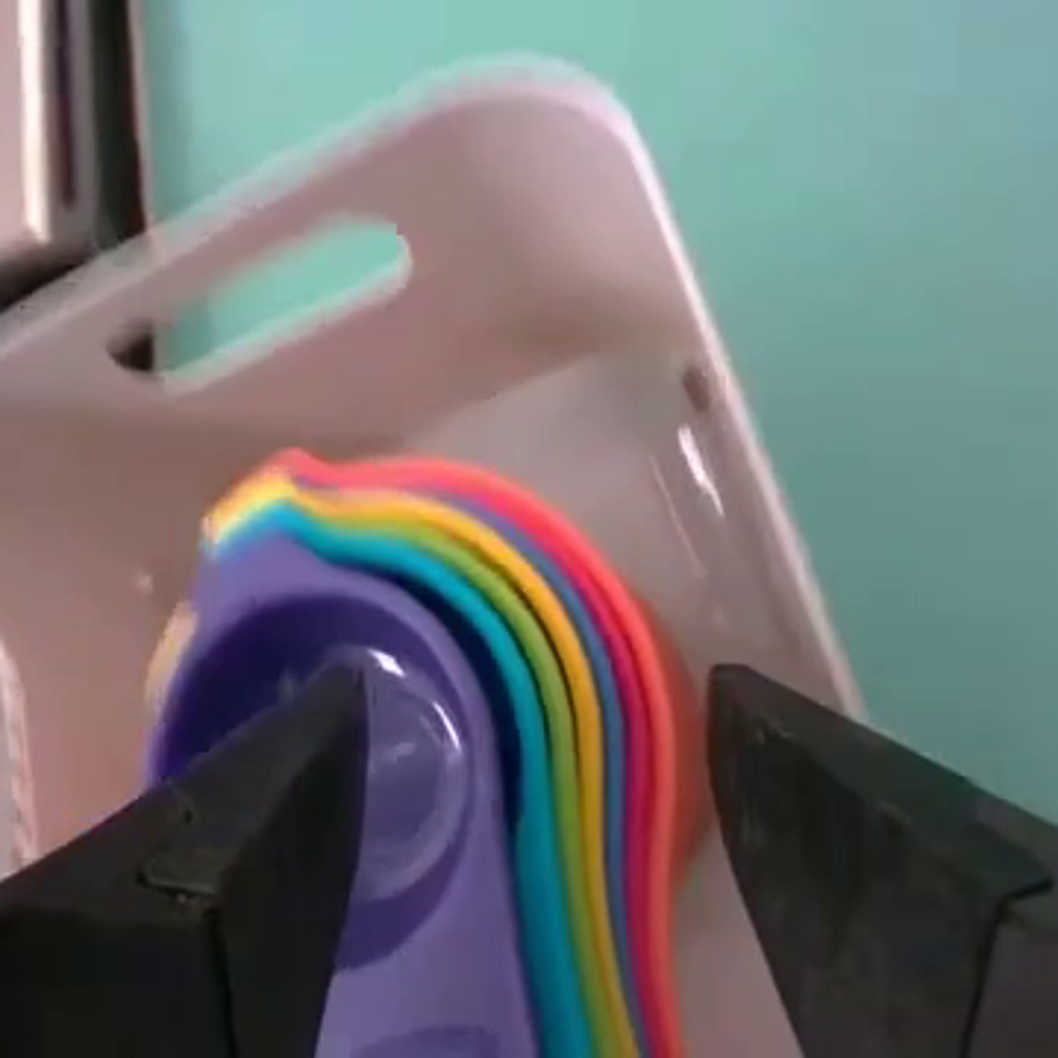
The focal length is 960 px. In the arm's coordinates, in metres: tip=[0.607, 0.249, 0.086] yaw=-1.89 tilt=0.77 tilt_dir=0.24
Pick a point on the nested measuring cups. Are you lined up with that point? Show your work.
Nested measuring cups: at (515, 636)
Going straight down, the gripper lands at: (540, 705)
Gap right in the picture: about 0.001 m
Gap up in the picture: about 0.007 m
Picture right, in the arm's axes = (cos(yaw), sin(yaw)) = (cos(-1.89), sin(-1.89)) = (-0.314, -0.949)
Picture up, in the arm's axes = (-sin(yaw), cos(yaw)) = (0.949, -0.314)
Move = gap right * picture right + gap up * picture up = 0.001 * (-0.314, -0.949) + 0.007 * (0.949, -0.314) = (0.006, -0.003) m
Target = tip + move = (0.607, 0.249) + (0.006, -0.003) = (0.613, 0.246) m
Length of the move = sqrt(0.006^2 + (-0.003)^2) = 0.007 m
Lined up (within 0.02 m)? 0.007 < 0.02, so yes
